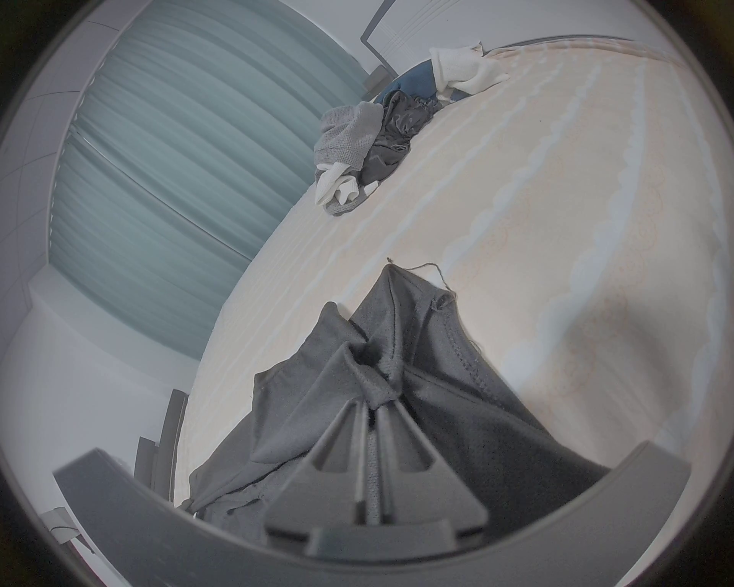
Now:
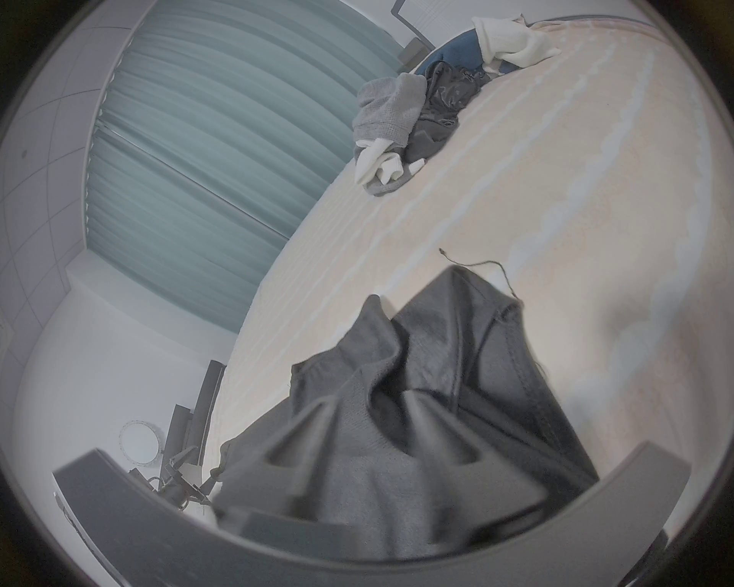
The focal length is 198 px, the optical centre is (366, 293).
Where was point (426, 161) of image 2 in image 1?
[379, 183]
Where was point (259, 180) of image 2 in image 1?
[223, 201]
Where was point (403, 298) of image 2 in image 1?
[357, 302]
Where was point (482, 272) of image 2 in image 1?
[422, 273]
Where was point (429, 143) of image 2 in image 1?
[382, 167]
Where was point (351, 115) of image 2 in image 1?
[314, 140]
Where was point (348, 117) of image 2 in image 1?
[312, 141]
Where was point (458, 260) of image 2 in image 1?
[402, 265]
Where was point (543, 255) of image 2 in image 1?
[472, 253]
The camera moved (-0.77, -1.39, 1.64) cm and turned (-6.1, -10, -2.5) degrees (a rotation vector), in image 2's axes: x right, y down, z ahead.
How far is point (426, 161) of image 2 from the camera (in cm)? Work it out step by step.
In image 1: (379, 183)
Lens distortion: too large to triangulate
Depth by eye ≈ 24.8 cm
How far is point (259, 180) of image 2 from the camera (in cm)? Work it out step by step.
In image 1: (223, 201)
Lens distortion: too large to triangulate
Depth by eye ≈ 126.7 cm
